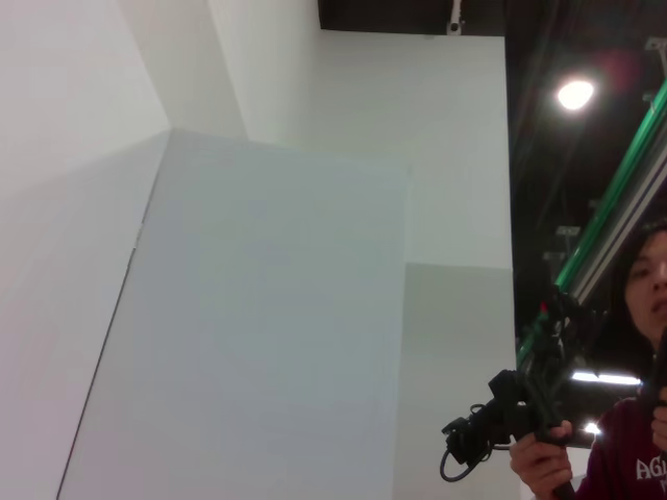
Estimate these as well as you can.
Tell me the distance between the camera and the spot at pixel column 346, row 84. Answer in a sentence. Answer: The depth is 2.28 metres.
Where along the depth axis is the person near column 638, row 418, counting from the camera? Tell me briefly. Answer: Depth: 1.08 metres.
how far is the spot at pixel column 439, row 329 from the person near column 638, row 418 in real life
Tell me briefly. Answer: Roughly 0.76 metres.
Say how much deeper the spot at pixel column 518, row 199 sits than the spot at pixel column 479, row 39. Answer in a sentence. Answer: The spot at pixel column 518, row 199 is farther by 2.47 metres.
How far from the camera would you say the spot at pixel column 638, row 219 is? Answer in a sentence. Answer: It's about 3.90 metres away.
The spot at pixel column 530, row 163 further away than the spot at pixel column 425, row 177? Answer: Yes
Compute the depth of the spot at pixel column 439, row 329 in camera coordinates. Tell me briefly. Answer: Maybe 1.81 metres.
